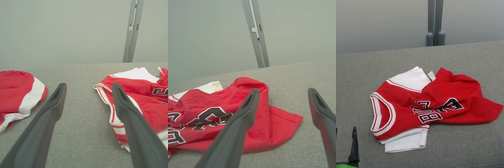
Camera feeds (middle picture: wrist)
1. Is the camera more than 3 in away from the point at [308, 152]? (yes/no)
Yes
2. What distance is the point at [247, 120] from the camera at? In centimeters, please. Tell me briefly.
Seen from the camera, the point at [247, 120] lies at a depth of 8.3 cm.
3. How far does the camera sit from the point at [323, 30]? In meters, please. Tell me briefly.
From the viewpoint of this photo, the point at [323, 30] is 0.646 m away.
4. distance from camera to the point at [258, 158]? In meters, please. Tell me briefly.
The camera sees the point at [258, 158] at a depth of 0.201 m.
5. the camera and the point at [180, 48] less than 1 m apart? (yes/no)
Yes
